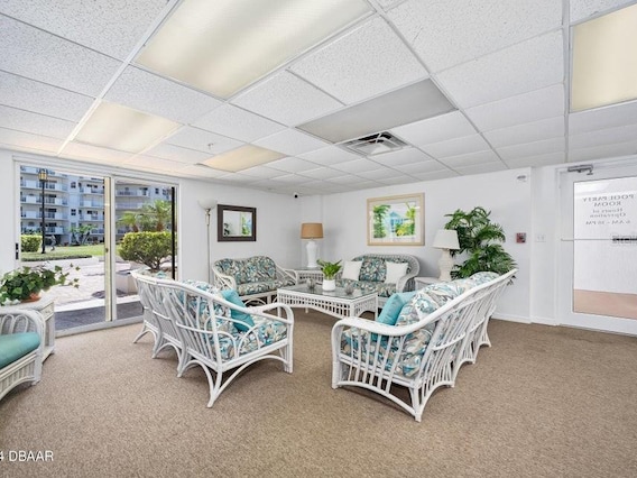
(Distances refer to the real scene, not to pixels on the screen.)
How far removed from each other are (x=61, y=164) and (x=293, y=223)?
13.3ft

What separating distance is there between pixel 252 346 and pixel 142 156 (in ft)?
9.06

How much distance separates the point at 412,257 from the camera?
504 cm

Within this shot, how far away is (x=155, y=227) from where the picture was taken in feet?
16.7

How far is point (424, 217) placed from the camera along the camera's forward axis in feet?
16.6

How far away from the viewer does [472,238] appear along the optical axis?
424 cm

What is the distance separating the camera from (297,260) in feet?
21.9

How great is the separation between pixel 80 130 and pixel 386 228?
463cm

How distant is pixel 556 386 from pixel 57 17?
4008 mm

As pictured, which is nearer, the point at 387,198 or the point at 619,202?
the point at 619,202

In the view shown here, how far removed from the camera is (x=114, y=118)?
2501 millimetres

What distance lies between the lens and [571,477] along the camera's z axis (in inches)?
56.5

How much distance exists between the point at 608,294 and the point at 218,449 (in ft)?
16.0

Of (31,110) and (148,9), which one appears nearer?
(148,9)

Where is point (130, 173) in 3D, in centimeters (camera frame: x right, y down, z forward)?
(-271, -95, 417)

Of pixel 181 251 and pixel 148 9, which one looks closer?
pixel 148 9

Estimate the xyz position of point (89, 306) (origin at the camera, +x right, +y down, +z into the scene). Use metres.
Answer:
(-3.75, 1.11, 4.72)

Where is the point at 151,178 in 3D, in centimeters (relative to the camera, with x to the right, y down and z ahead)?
(-254, -92, 441)

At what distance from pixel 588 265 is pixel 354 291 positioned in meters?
3.18

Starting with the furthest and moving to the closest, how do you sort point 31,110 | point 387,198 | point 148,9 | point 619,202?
point 387,198 > point 619,202 > point 31,110 > point 148,9

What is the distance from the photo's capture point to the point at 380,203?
5629mm

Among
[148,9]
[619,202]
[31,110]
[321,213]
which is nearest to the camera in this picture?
[148,9]

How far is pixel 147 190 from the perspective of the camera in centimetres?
474
